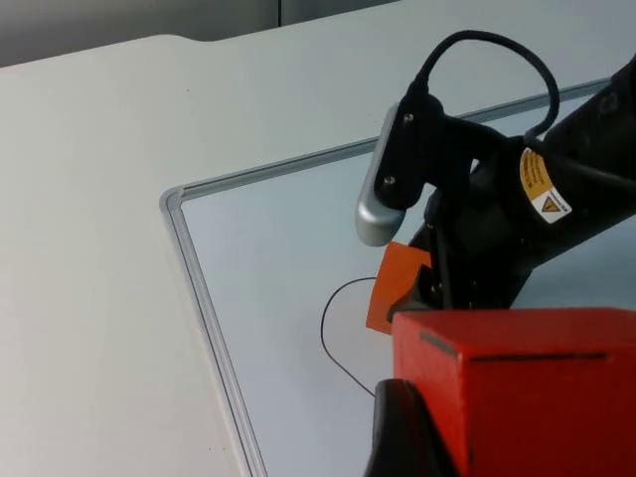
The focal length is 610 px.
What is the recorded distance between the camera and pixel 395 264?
1.386ft

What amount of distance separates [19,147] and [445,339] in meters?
0.579

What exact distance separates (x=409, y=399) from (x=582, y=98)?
2.103 feet

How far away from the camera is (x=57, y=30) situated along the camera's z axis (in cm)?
68.2

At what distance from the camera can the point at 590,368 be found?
89 mm

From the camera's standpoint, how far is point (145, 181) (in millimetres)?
565

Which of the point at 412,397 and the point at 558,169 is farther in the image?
the point at 558,169

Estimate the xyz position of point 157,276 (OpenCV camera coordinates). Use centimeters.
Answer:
(-13.6, 2.3, 50.9)

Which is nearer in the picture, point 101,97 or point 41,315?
point 41,315

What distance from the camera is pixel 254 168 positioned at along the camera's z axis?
0.574 m

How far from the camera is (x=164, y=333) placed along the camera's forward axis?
0.481m

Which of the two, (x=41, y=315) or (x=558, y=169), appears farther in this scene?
(x=41, y=315)

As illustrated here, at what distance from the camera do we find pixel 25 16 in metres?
0.656

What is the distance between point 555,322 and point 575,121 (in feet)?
0.671

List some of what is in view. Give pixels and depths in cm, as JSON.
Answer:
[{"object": "red cube", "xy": [527, 389], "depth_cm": 8.9}]

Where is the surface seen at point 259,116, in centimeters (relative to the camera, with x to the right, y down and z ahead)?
(-6.2, -13.5, 61.9)

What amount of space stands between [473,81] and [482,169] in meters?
0.362

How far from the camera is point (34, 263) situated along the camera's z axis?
0.510 m
